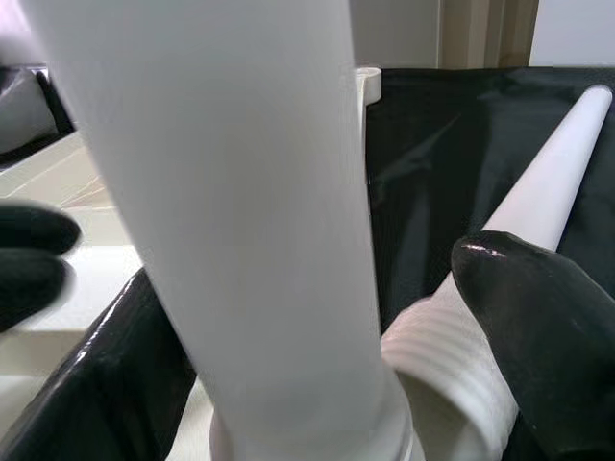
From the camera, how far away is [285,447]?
0.070 metres

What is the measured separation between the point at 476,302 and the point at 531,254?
0.054ft

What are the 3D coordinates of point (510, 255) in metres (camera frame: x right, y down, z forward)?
(0.041, 0.006, 0.078)

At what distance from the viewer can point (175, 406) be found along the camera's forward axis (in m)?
0.064

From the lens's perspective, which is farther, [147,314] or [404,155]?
[404,155]

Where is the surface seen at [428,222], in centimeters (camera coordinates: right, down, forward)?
(7.4, -0.2, 23.9)

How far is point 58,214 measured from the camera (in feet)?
0.438

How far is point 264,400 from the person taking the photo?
6.5cm

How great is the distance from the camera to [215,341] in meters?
0.061

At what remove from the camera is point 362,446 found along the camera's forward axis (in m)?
0.071

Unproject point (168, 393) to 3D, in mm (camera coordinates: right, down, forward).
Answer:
(-23, 28, 63)

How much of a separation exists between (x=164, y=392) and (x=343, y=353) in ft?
0.098

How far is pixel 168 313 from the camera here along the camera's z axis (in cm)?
6.3

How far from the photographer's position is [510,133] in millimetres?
363

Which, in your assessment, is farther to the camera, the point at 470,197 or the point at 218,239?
the point at 470,197

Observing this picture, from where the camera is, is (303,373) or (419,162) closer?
(303,373)

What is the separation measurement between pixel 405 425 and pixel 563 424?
0.093 feet

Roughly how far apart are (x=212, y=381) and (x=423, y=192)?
23.7 centimetres

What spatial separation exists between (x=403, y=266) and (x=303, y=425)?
0.147m

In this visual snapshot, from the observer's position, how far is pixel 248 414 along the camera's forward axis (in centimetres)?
6.7
